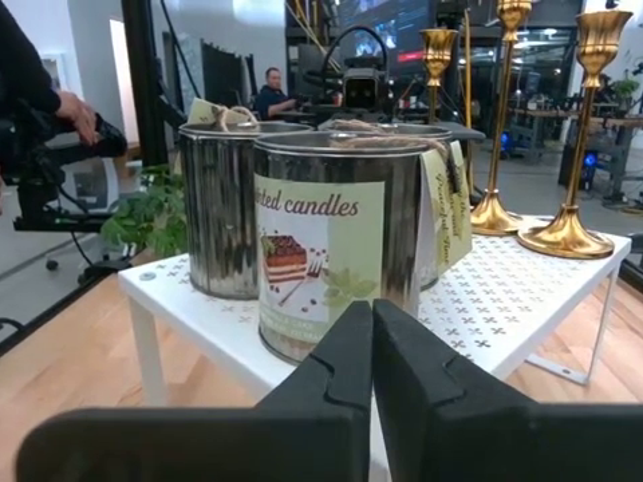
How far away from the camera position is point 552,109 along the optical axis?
17.983 feet

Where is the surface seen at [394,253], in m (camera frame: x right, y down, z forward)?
(0.028, 0.005, 0.164)

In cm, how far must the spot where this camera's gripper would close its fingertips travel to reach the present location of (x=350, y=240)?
5.2

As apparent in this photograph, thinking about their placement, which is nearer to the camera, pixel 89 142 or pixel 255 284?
pixel 255 284

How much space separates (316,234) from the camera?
159 millimetres

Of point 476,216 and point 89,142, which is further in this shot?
point 89,142

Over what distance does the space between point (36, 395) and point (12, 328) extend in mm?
142

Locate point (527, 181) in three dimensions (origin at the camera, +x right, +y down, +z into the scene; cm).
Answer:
(237.1, -68.6, 494.4)

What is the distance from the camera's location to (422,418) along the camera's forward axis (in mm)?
64

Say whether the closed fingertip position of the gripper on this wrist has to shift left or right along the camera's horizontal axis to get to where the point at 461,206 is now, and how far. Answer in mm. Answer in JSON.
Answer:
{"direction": "right", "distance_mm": 46}

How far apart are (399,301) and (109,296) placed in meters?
0.49

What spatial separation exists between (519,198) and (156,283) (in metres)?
4.41

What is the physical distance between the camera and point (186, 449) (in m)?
0.04

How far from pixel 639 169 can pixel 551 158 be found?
51.96 inches

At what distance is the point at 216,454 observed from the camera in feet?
0.12

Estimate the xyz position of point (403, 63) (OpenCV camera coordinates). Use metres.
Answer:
(0.211, -0.453, 1.104)

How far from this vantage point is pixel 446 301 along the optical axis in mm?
239

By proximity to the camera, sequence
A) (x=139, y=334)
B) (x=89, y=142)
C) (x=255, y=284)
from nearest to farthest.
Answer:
(x=255, y=284), (x=139, y=334), (x=89, y=142)

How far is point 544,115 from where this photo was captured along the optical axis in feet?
17.95

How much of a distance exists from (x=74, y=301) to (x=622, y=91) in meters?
5.09

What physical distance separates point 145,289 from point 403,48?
1037mm

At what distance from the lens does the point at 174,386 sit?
0.38 meters

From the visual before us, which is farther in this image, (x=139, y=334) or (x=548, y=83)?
(x=548, y=83)

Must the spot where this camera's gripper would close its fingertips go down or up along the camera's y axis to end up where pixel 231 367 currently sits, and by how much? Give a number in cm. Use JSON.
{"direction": "down", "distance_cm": 3.6}

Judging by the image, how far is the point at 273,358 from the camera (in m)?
0.19

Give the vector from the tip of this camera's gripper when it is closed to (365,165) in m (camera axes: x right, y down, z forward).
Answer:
(0.002, -0.045, 0.042)

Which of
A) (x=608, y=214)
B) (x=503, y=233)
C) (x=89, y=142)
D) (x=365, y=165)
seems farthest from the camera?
(x=608, y=214)
